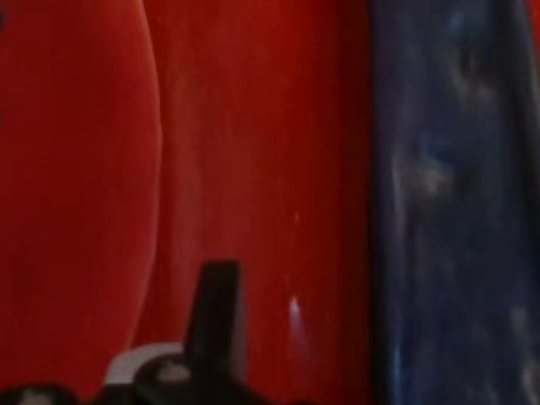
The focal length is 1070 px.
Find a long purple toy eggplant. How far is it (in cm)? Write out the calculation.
Position in the image: (478, 361)
Edges: (373, 71), (537, 60)
Size in pixels = sqrt((537 - 373)^2 + (71 - 60)^2) = 164 px
Real size: about 3.1 cm
Depth = focal length * real size / size in pixels = 1070 * 3.1 / 164 = 20.2 cm
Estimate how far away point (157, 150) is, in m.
0.24
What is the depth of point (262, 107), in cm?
24.3
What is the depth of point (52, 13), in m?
0.21
